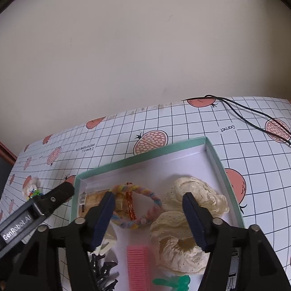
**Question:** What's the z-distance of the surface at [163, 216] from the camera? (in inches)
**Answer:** I'd say 4.9 in.

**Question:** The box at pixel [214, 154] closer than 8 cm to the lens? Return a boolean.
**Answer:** False

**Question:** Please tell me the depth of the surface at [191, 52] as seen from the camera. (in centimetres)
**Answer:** 25.6 cm.

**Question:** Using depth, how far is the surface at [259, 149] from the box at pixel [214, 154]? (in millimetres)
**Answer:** Somewhere around 95 mm.

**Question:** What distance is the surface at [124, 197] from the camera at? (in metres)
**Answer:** 0.175 m or so.

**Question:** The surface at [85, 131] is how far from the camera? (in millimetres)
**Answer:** It's about 374 mm away.

